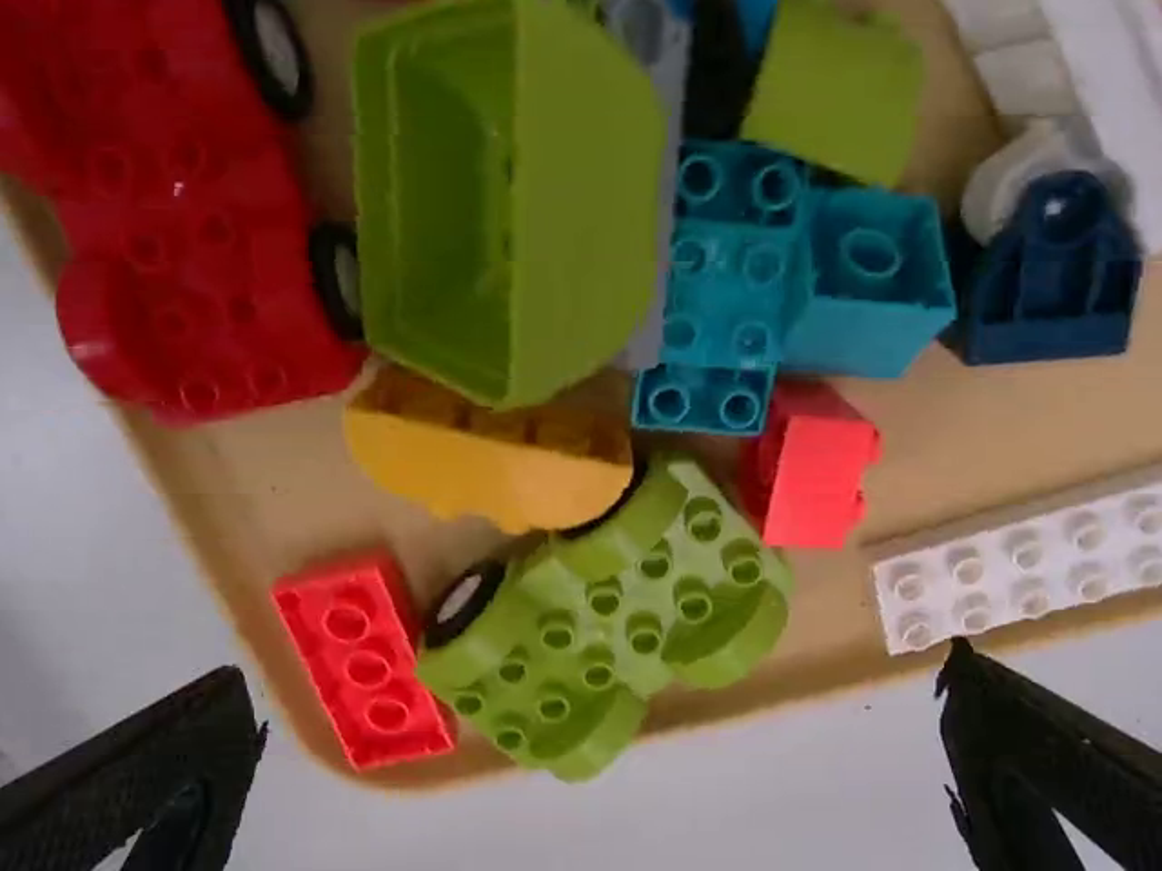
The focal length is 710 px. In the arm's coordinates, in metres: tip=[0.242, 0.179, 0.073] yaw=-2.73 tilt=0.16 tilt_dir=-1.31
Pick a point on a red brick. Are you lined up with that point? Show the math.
Red brick: pixel (364, 661)
Spot straight below the gripper: (591, 503)
Error right in the image ≈ -0.065 m
Error up in the image ≈ -0.059 m
Image right, in the arm's axes = (cos(yaw), sin(yaw)) = (cos(-2.73), sin(-2.73)) = (-0.916, -0.400)
Image up, in the arm's axes = (-sin(yaw), cos(yaw)) = (0.400, -0.916)
Move = error right × image right + error up × image up = -0.065 × (-0.916, -0.400) + (-0.059) × (0.400, -0.916) = (0.036, 0.080) m
Goal = tip + move = (0.242, 0.179) + (0.036, 0.080) = (0.278, 0.259) m
Distance to move = √(0.036² + 0.080²) = 0.088 m
Lined up (within 0.02 m)? 0.088 ≥ 0.02, so no
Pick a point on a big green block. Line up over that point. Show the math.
Big green block: pixel (581, 202)
Spot straight below the gripper: (591, 503)
Error right in the image ≈ -0.002 m
Error up in the image ≈ 0.064 m
Image right, in the arm's axes = (cos(yaw), sin(yaw)) = (cos(-2.73), sin(-2.73)) = (-0.916, -0.400)
Image up, in the arm's axes = (-sin(yaw), cos(yaw)) = (0.400, -0.916)
Move = error right × image right + error up × image up = -0.002 × (-0.916, -0.400) + 0.064 × (0.400, -0.916) = (0.027, -0.058) m
Goal = tip + move = (0.242, 0.179) + (0.027, -0.058) = (0.269, 0.121) m
Distance to move = √(0.027² + (-0.058)²) = 0.064 m
Lined up to begin with (within 0.02 m)? 0.064 ≥ 0.02, so no
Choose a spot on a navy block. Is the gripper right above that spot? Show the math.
Navy block: pixel (1053, 274)
Spot straight below the gripper: (591, 503)
Error right in the image ≈ 0.094 m
Error up in the image ≈ 0.051 m
Image right, in the arm's axes = (cos(yaw), sin(yaw)) = (cos(-2.73), sin(-2.73)) = (-0.916, -0.400)
Image up, in the arm's axes = (-sin(yaw), cos(yaw)) = (0.400, -0.916)
Move = error right × image right + error up × image up = 0.094 × (-0.916, -0.400) + 0.051 × (0.400, -0.916) = (-0.066, -0.084) m
Goal = tip + move = (0.242, 0.179) + (-0.066, -0.084) = (0.176, 0.095) m
Distance to move = √((-0.066)² + (-0.084)²) = 0.107 m
Lined up (within 0.02 m)? 0.107 ≥ 0.02, so no
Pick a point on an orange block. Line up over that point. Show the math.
Orange block: pixel (482, 465)
Spot straight below the gripper: (591, 503)
Error right in the image ≈ -0.024 m
Error up in the image ≈ 0.009 m
Image right, in the arm's axes = (cos(yaw), sin(yaw)) = (cos(-2.73), sin(-2.73)) = (-0.916, -0.400)
Image up, in the arm's axes = (-sin(yaw), cos(yaw)) = (0.400, -0.916)
Move = error right × image right + error up × image up = -0.024 × (-0.916, -0.400) + 0.009 × (0.400, -0.916) = (0.026, 0.001) m
Goal = tip + move = (0.242, 0.179) + (0.026, 0.001) = (0.268, 0.180) m
Distance to move = √(0.026² + 0.001²) = 0.026 m
Lined up to begin with (within 0.02 m)? 0.026 ≥ 0.02, so no
